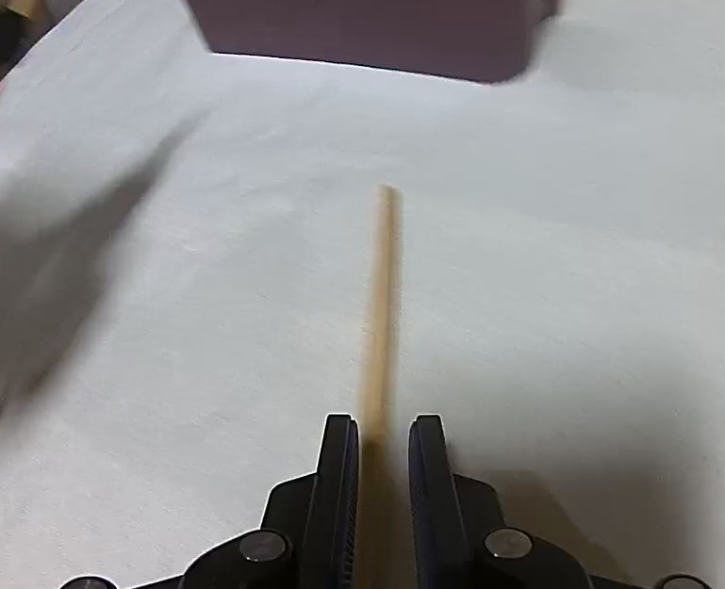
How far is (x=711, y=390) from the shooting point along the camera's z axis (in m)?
0.14

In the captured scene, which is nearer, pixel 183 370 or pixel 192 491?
pixel 192 491

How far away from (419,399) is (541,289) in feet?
0.16

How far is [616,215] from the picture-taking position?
0.570ft

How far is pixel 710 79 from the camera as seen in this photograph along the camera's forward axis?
7.72 inches

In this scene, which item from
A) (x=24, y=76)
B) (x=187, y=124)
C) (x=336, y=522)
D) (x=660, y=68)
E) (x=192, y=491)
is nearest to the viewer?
(x=336, y=522)

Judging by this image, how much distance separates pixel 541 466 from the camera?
139 millimetres

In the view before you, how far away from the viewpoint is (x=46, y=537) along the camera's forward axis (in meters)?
0.16

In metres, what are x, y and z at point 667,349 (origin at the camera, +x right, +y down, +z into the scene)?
(0.085, 0.016, 0.146)

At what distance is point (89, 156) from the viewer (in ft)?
0.86

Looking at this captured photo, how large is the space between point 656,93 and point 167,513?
0.748 ft

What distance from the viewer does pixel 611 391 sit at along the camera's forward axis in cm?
14.4

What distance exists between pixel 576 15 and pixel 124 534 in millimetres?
277

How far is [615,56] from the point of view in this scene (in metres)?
0.21

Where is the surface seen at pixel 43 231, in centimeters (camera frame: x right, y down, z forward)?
(-14.8, -2.8, 24.0)

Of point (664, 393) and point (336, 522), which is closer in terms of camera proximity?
point (336, 522)

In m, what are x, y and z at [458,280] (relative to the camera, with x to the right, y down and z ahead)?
(0.029, -0.004, 0.175)

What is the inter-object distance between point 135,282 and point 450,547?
166 millimetres

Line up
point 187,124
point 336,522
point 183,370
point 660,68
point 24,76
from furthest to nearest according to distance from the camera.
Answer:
point 24,76 > point 187,124 > point 660,68 > point 183,370 > point 336,522

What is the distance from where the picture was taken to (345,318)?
17.7 cm

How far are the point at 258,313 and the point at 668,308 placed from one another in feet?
0.41

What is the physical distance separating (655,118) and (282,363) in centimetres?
16.1

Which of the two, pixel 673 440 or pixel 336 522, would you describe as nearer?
pixel 336 522
